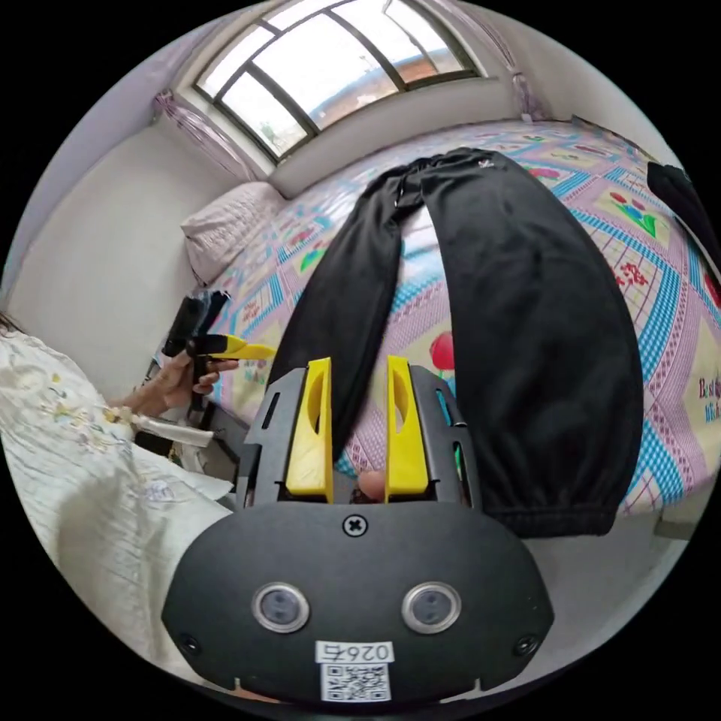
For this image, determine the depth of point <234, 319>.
About 24.4 inches.
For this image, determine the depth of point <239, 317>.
About 23.7 inches.
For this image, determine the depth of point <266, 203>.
About 59.5 inches.
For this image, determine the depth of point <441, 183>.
About 13.4 inches.
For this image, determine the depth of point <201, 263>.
About 52.7 inches.
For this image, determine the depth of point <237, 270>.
About 41.3 inches.
